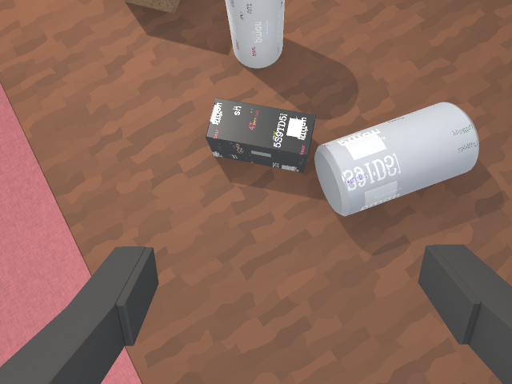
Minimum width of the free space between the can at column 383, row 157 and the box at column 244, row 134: 0.6cm
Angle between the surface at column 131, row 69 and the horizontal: 0 deg
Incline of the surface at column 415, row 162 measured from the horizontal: 27 deg
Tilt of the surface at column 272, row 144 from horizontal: 2 deg
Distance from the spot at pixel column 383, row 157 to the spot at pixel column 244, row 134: 11.7cm
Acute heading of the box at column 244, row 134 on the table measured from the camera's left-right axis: 12 deg
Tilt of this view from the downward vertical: 15 deg
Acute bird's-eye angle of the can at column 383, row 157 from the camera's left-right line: 20 deg
